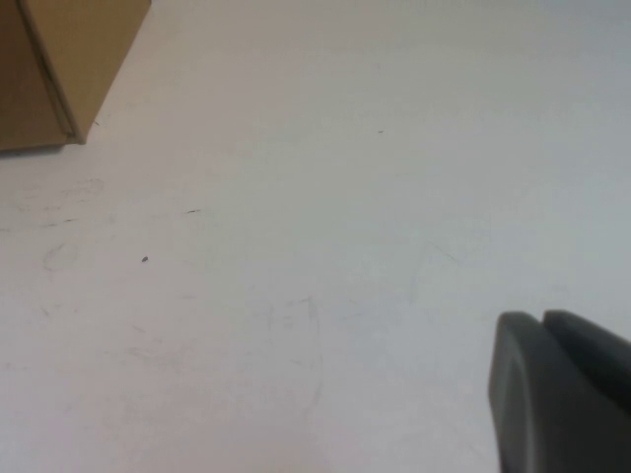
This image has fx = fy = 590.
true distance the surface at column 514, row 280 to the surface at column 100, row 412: 213 mm
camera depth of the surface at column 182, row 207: 380 mm
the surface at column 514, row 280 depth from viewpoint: 313 mm
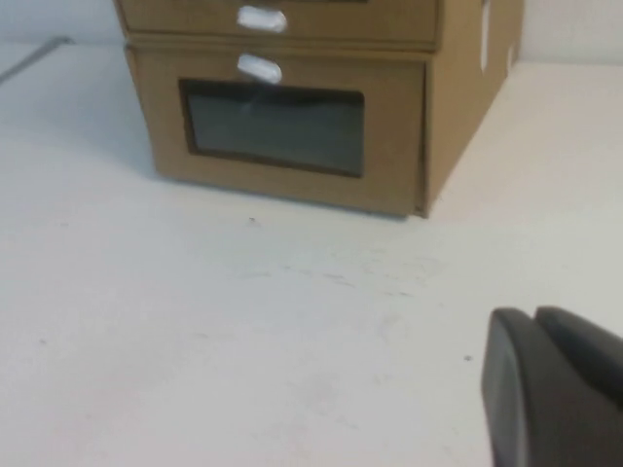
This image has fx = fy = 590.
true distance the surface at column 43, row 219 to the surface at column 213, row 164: 172 mm
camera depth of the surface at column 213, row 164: 565 mm
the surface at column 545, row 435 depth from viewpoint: 70 mm
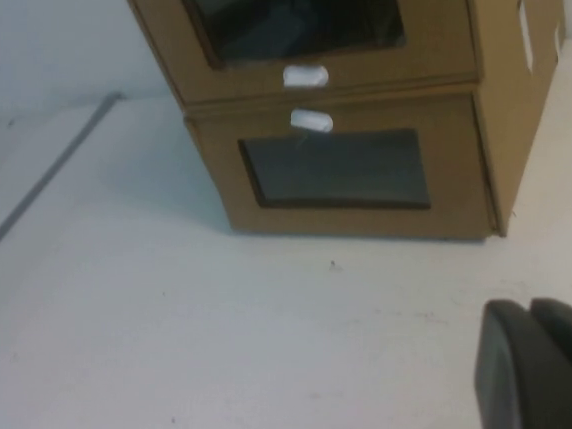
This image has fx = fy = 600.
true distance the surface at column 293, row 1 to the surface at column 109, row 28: 678 mm
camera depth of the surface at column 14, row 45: 1163 mm
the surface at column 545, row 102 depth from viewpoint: 663 mm
